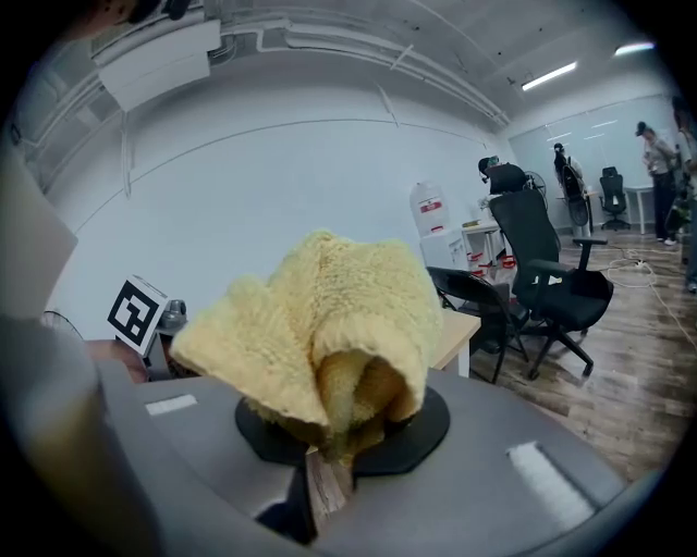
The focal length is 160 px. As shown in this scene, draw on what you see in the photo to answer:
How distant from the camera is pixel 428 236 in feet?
4.660

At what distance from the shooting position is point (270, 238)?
3.456 ft

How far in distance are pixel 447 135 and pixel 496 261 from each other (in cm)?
198.7

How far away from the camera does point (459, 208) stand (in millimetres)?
1761

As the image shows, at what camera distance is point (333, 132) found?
118.0cm

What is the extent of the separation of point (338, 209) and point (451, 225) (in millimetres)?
1041

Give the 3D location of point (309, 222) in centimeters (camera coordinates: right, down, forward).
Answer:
(-28.0, -37.6, 114.6)

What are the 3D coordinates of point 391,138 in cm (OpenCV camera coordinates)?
(44.6, -141.1, 139.6)

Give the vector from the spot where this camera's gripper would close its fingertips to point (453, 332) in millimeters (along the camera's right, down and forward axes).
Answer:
(241, 76, 213)

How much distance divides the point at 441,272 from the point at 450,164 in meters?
2.009

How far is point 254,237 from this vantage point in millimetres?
1011

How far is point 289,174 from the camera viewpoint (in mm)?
1072

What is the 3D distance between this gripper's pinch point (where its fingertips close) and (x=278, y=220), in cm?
115.6

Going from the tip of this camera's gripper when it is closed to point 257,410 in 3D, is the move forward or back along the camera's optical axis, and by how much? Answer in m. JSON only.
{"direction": "back", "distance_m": 0.056}

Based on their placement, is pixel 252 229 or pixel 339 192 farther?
pixel 339 192

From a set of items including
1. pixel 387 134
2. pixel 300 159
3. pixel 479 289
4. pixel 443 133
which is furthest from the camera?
pixel 443 133

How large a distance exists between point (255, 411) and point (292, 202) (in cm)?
124.3

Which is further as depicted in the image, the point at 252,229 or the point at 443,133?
the point at 443,133

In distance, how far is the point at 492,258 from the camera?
195.3 cm

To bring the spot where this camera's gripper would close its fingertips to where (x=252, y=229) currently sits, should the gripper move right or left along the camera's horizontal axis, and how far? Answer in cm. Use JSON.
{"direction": "left", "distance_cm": 64.5}

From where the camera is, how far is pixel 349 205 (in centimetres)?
125.1

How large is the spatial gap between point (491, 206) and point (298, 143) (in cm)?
143.3

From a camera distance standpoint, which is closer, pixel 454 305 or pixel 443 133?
pixel 454 305

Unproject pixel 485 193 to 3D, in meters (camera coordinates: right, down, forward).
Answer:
(2.213, -1.319, 2.053)

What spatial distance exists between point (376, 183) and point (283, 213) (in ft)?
2.753

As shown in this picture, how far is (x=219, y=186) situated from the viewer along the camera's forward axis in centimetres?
89.3

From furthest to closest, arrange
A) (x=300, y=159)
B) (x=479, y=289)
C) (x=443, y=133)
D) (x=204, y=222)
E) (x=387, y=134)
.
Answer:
(x=443, y=133)
(x=387, y=134)
(x=300, y=159)
(x=204, y=222)
(x=479, y=289)
